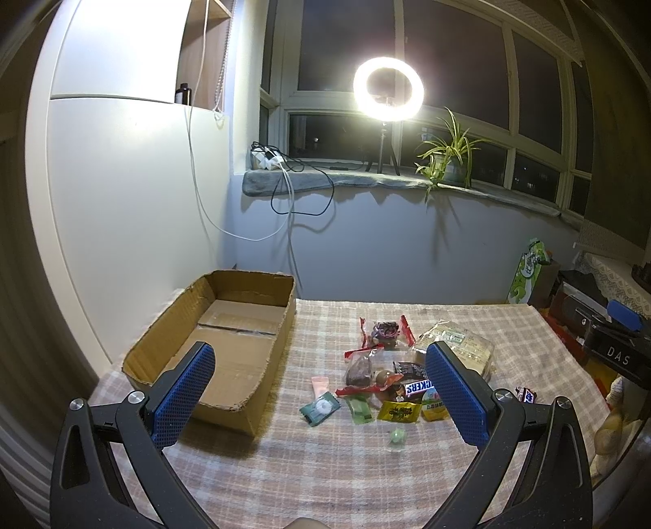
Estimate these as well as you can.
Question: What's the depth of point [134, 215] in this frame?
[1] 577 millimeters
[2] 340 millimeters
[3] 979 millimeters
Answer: [2] 340 millimeters

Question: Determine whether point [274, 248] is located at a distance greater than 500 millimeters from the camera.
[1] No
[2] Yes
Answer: [2] Yes

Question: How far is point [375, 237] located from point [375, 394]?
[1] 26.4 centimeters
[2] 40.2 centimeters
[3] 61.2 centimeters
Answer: [3] 61.2 centimeters

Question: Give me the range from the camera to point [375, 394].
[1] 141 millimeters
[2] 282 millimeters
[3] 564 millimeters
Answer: [2] 282 millimeters

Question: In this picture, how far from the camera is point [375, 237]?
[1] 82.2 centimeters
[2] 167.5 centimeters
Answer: [1] 82.2 centimeters

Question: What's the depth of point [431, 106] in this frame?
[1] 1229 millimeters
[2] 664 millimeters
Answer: [1] 1229 millimeters

